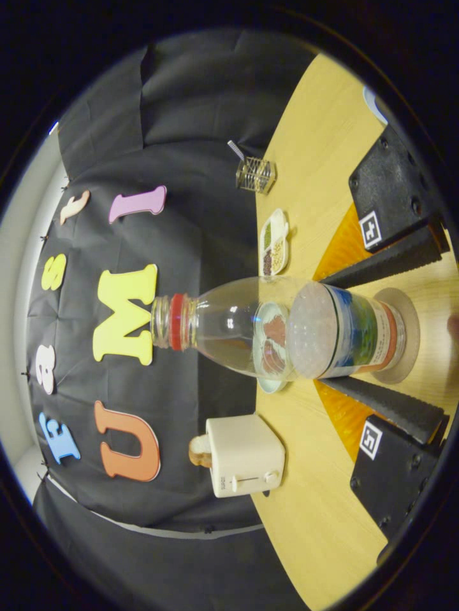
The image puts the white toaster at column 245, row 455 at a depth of twelve inches.
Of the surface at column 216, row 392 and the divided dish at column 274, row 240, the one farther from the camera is the surface at column 216, row 392.
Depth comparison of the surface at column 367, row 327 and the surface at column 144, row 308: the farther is the surface at column 144, row 308.
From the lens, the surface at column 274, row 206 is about nineteen inches away.
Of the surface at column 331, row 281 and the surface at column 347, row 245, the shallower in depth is the surface at column 347, row 245.
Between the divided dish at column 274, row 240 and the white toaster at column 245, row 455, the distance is eighteen inches.
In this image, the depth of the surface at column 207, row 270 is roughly twenty-six inches.
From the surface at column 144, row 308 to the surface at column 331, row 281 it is twenty-five inches.
